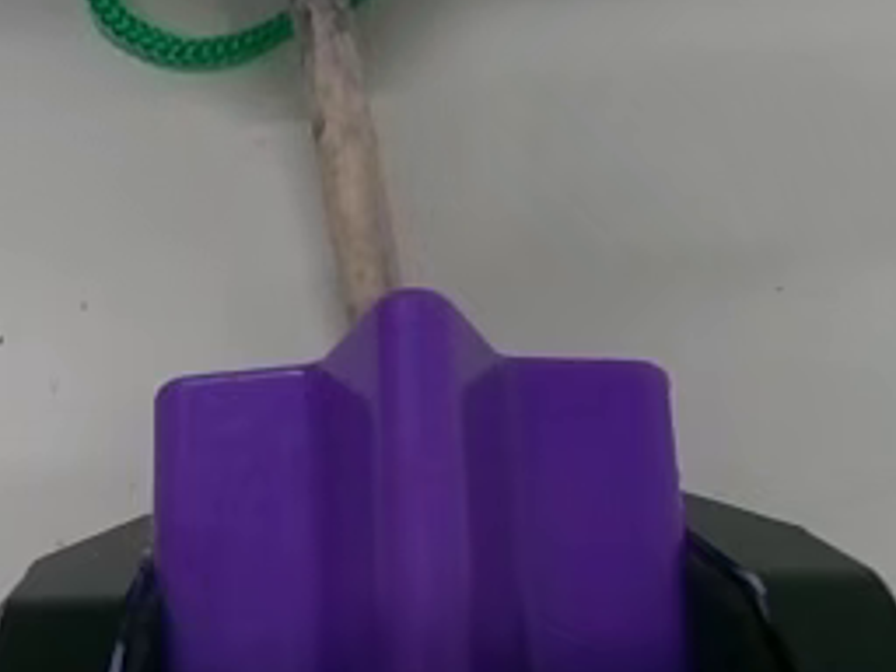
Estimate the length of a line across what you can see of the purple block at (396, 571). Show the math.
Actual size ≈ 3.0 cm
Endpoints: (163, 588), (680, 551)
Size in the image = √((680 - 163)² + (588 - 551)²) = 518 px
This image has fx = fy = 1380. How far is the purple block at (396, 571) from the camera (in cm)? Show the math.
Distance = focal length · actual size / size in the image = 1380 · 3.0 / 518 = 8.0 cm
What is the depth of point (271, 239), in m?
0.11
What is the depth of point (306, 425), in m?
0.08
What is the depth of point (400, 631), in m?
0.07
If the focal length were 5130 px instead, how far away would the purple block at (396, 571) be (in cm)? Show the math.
Distance = focal length · actual size / size in the image = 5130 · 3.0 / 518 = 29.7 cm
